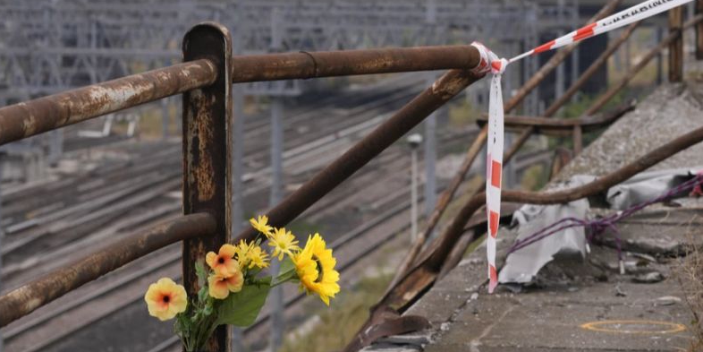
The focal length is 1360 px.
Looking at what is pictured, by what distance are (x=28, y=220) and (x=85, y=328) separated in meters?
8.78

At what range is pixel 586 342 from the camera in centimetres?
444

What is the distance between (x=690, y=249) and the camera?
4.16 m

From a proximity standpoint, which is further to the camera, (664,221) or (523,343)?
(664,221)

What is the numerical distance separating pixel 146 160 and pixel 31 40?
5.95 meters

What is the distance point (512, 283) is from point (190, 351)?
2.67 metres

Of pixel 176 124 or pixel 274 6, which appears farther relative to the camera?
pixel 176 124

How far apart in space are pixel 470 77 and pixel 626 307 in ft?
4.87

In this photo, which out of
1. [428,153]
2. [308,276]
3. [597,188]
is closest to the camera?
[308,276]

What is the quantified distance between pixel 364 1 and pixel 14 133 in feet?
149

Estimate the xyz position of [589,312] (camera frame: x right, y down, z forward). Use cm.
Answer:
(87, 49, 494)

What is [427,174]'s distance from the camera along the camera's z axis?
90.0ft

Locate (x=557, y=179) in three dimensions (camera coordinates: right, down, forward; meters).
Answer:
(1.11, 0.02, 7.34)

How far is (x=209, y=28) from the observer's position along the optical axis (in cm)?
284

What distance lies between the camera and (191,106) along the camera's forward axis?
284 cm

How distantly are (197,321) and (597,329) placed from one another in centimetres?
219

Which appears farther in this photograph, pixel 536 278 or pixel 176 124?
pixel 176 124

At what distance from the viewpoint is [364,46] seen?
39.2 m

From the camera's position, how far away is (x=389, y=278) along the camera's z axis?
2589 cm

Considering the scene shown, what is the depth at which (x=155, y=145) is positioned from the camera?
1710 inches

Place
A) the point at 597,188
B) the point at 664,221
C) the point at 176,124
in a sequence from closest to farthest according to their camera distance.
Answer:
the point at 597,188 < the point at 664,221 < the point at 176,124

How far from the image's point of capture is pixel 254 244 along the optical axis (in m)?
2.84

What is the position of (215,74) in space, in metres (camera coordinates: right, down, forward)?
(-0.28, -0.21, 2.82)
